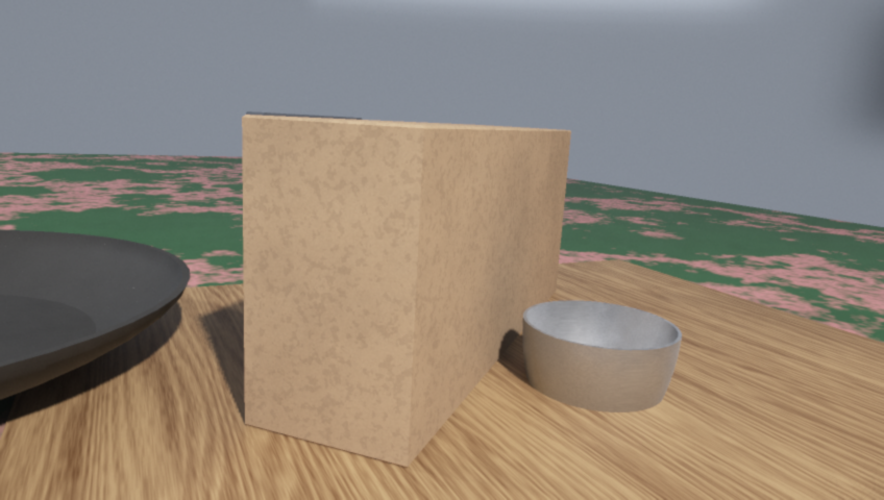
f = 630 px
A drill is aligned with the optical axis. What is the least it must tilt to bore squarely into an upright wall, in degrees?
12

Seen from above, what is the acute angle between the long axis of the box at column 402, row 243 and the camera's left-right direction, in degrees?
69

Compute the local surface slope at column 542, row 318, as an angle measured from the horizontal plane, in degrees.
86

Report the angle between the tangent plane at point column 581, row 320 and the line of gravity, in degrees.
5

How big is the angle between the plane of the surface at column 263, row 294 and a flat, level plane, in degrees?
90

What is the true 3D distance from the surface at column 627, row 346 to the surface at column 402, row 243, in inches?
6

